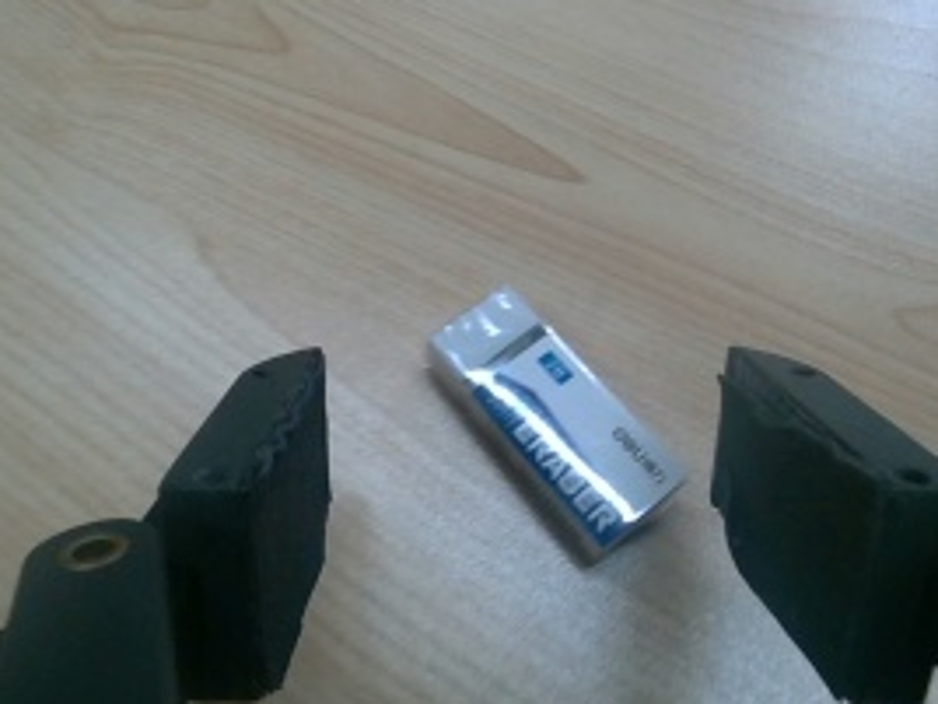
(1) narrower than 4 centimetres, the small blue-and-silver eraser? (yes/no)
Solution: Yes.
(2) What's the biggest dimension of the small blue-and-silver eraser (cm)? Digits only.
Solution: 4.3
